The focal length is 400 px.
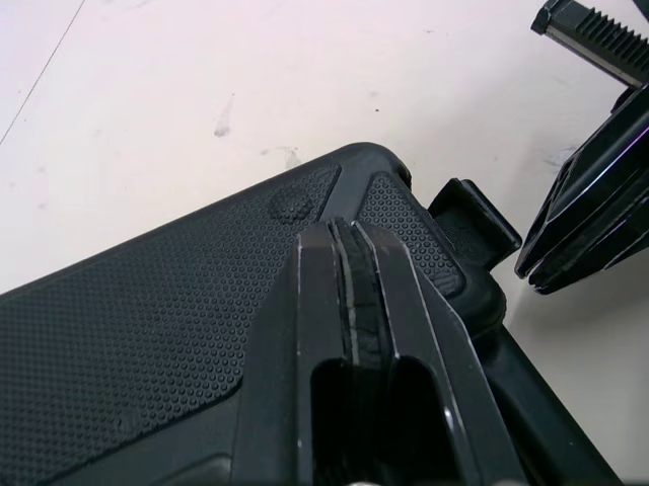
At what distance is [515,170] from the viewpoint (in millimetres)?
176

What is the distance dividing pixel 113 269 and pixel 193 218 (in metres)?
0.027

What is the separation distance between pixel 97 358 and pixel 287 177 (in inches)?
2.71

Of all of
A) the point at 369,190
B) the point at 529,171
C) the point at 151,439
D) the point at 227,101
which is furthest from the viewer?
the point at 227,101

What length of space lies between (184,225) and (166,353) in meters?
0.040

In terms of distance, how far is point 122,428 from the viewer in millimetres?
85

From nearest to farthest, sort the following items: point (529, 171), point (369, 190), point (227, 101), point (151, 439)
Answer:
point (151, 439)
point (369, 190)
point (529, 171)
point (227, 101)

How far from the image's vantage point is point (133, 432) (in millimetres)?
84

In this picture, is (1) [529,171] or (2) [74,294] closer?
(2) [74,294]

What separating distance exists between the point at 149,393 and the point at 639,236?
0.134 metres

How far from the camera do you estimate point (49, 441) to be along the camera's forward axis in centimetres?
8.8

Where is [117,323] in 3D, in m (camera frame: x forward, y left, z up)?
(0.103, 0.053, -0.021)

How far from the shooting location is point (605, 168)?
0.379ft

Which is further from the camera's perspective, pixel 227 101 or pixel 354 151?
pixel 227 101

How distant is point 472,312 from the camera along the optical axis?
0.312 feet

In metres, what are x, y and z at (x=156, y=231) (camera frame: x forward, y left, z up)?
(0.119, 0.049, 0.003)

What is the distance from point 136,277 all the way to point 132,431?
4.1cm

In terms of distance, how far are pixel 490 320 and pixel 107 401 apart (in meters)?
0.092

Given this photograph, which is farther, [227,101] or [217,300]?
[227,101]

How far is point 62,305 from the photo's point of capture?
112 mm

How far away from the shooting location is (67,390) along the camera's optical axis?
9.5 centimetres

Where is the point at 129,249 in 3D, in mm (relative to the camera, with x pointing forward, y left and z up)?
(117, 57, -2)

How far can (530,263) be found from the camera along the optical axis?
0.125 meters
